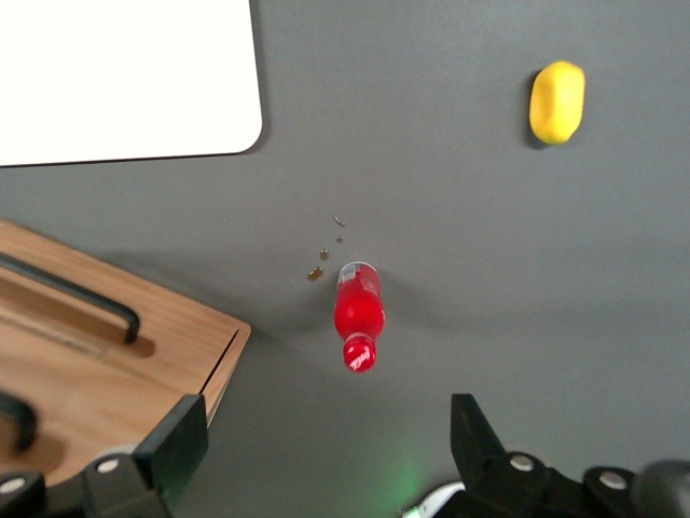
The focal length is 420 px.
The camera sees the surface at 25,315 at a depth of 36.9 centimeters.
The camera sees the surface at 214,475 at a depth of 61.9 centimeters.
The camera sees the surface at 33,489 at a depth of 9.2 centimeters.
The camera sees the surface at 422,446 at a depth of 60.7 centimeters.
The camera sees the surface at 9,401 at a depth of 27.6 centimeters.
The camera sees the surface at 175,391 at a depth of 37.3 centimeters.
